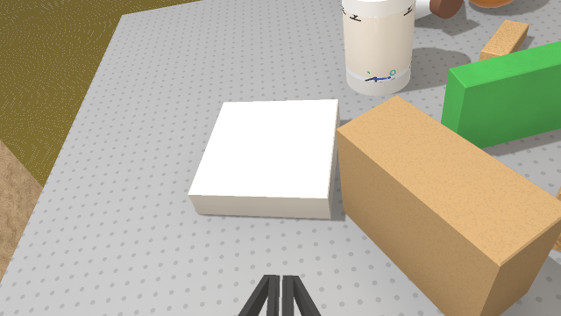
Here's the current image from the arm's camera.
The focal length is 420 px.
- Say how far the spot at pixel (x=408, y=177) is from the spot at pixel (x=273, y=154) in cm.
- 12.4 centimeters.
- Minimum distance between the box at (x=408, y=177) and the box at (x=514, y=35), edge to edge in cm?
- 15.6 centimeters.
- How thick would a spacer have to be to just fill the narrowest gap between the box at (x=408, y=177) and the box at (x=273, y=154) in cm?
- 0.8 centimeters.
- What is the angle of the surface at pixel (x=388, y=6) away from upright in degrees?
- 0°.
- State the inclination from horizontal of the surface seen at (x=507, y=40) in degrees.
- 0°.
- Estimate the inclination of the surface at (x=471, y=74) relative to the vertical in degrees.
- 90°.
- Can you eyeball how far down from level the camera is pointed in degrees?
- 45°.
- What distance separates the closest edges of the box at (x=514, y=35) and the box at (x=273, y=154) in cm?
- 13.8 centimeters.
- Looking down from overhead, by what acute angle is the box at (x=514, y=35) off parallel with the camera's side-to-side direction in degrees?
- 51°.
